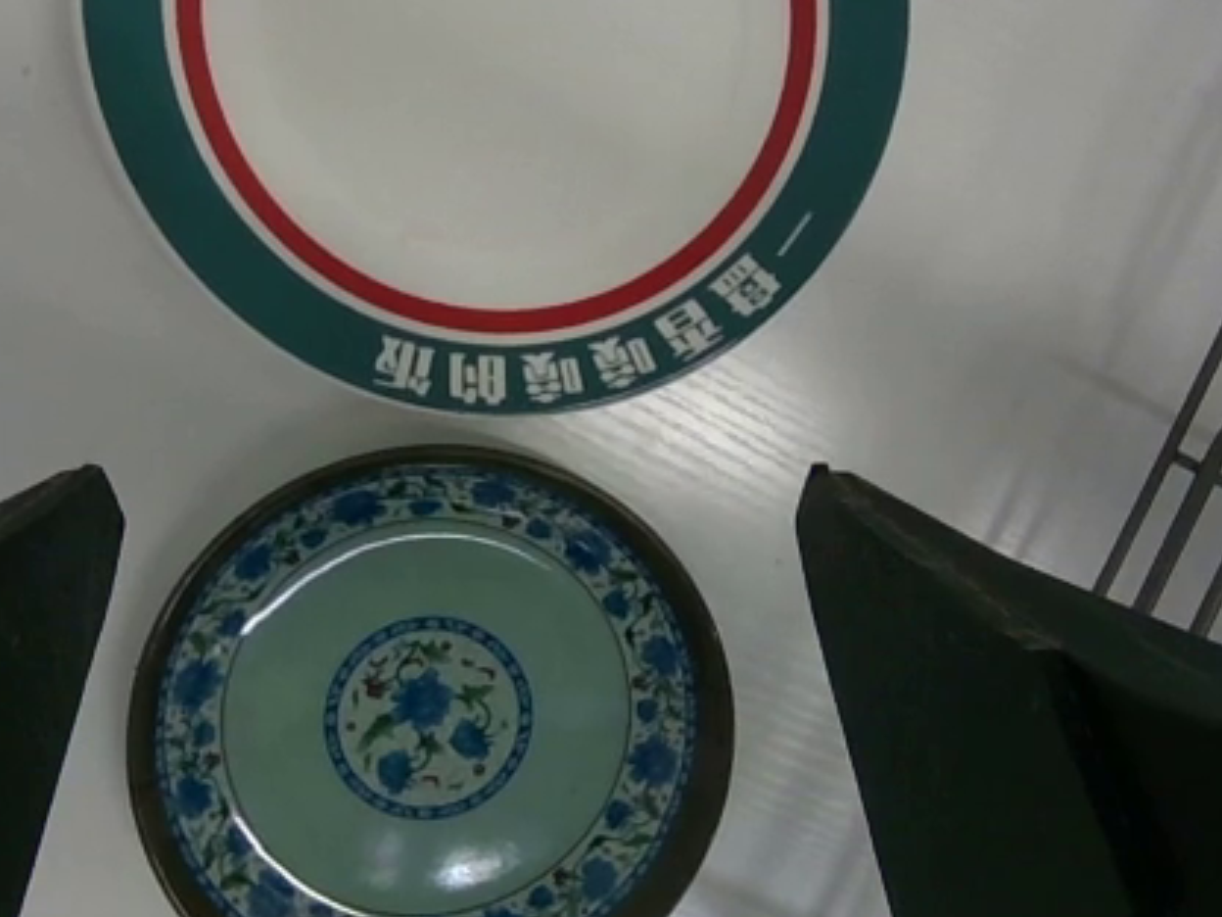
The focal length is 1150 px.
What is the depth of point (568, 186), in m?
0.295
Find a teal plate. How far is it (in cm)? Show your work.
Location: (430, 733)
Edges: (130, 740), (729, 740)
Apparent span = 729 − 130 = 599 px
True span ≈ 15.0 cm
Depth = focal length × true span ÷ apparent span = 1150 × 15.0 ÷ 599 = 28.8 cm
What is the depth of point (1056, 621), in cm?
9.1
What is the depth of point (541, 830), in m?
0.302
